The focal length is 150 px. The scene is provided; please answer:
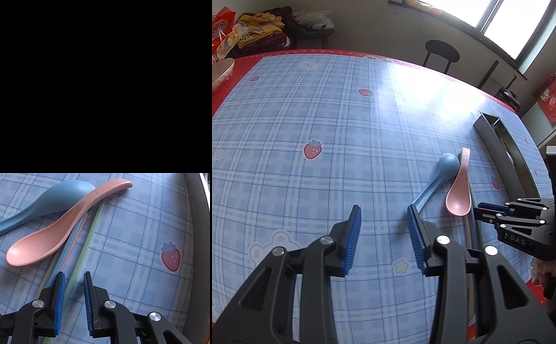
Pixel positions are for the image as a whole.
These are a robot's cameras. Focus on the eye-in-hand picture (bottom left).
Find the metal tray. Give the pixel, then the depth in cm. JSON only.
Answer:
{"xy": [196, 227], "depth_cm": 14.9}

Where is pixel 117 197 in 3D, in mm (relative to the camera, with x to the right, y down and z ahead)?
(15, -66, 154)

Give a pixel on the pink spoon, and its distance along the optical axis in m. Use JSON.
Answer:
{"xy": [50, 243], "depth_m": 0.127}

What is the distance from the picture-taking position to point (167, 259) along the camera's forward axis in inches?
5.79

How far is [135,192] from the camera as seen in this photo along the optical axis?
0.157m

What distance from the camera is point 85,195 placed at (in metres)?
0.132

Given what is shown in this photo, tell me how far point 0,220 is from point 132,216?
14.8cm

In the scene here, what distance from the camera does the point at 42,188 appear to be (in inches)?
5.80

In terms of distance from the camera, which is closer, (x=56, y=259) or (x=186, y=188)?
(x=56, y=259)

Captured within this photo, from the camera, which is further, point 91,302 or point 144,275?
point 144,275

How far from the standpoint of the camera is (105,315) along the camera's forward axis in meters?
0.082

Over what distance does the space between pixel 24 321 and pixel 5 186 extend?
17.1cm

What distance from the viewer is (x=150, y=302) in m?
0.138

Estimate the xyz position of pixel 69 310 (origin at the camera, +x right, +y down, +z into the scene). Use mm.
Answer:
(-30, 49, 129)

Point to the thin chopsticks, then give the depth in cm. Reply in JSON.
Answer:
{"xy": [82, 256], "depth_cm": 13.8}

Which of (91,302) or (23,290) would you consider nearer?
(91,302)

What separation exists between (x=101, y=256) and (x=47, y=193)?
82mm

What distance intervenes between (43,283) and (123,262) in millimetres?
78

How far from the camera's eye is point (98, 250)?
0.141 meters

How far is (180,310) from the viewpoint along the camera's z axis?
139 mm
